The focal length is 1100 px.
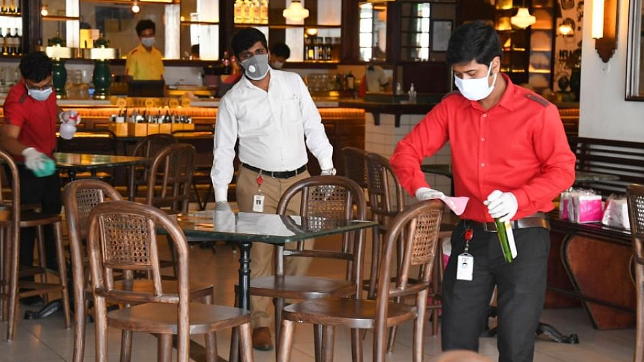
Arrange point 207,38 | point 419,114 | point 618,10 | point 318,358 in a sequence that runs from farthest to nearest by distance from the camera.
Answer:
point 207,38, point 419,114, point 618,10, point 318,358

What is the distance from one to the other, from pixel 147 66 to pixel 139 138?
382 cm

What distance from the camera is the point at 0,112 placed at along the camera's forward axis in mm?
10888

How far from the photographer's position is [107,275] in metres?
3.69

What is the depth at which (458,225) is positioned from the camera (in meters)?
3.80

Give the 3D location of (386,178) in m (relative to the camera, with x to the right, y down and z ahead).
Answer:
(0.35, -0.01, 5.98)

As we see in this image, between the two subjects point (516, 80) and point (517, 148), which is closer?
point (517, 148)

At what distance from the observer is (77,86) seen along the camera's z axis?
37.6 ft

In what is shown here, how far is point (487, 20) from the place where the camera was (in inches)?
646

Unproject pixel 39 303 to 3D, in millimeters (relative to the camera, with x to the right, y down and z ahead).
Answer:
(-1747, 759, 6794)

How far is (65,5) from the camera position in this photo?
13.6 metres

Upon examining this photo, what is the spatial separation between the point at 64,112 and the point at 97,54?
5.19 m

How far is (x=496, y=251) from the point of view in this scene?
367 cm

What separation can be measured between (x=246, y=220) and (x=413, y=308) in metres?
0.78

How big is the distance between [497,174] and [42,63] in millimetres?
3734

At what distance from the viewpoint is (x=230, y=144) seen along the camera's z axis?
5.63m

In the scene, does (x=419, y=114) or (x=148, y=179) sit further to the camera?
(x=419, y=114)

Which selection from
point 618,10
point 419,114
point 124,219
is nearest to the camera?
point 124,219

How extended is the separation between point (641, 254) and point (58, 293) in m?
3.95

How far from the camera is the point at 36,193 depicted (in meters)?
6.70

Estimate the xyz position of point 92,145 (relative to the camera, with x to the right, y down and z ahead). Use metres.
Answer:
(-1.96, -0.30, 9.38)

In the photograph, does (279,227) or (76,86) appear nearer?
(279,227)

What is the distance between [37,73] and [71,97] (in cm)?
465
